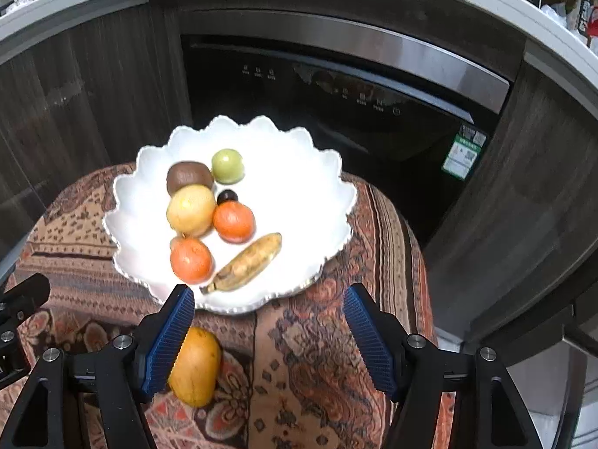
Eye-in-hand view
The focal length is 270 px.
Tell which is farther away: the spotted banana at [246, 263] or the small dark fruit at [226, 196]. The small dark fruit.
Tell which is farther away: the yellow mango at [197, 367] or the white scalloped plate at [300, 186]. The white scalloped plate.
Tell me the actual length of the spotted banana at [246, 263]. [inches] 3.5 in.
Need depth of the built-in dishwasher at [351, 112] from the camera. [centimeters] 38.8 cm.
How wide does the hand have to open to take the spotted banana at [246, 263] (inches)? 1.1 in.
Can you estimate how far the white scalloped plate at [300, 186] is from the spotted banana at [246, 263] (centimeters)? 13.6 cm.
